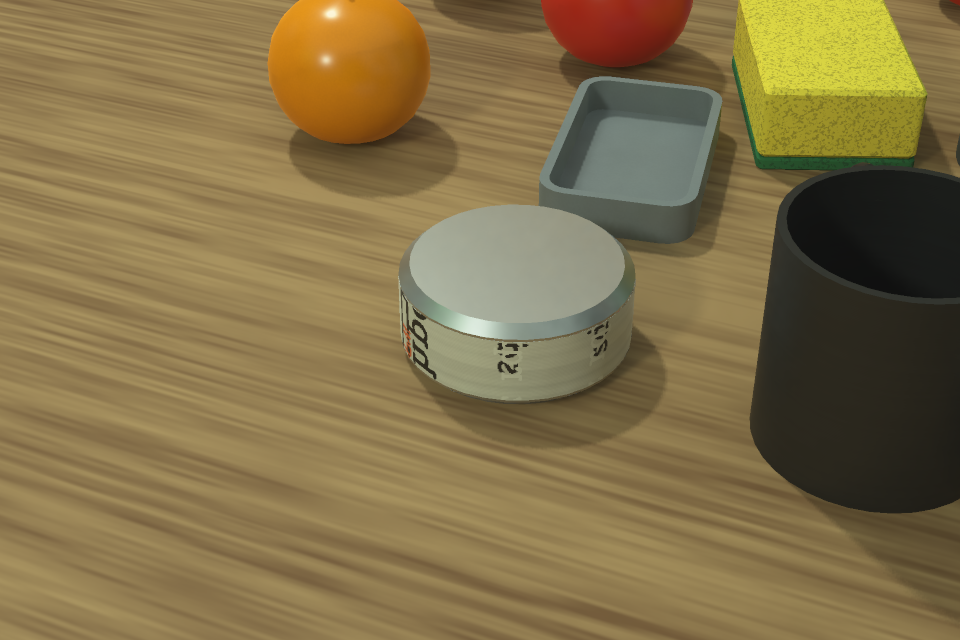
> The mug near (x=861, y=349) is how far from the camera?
43.8 cm
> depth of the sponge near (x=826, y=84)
63.0 cm
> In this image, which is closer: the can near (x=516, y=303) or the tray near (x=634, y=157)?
The can
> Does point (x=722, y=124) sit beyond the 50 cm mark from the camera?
Yes
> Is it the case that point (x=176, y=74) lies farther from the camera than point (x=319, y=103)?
Yes
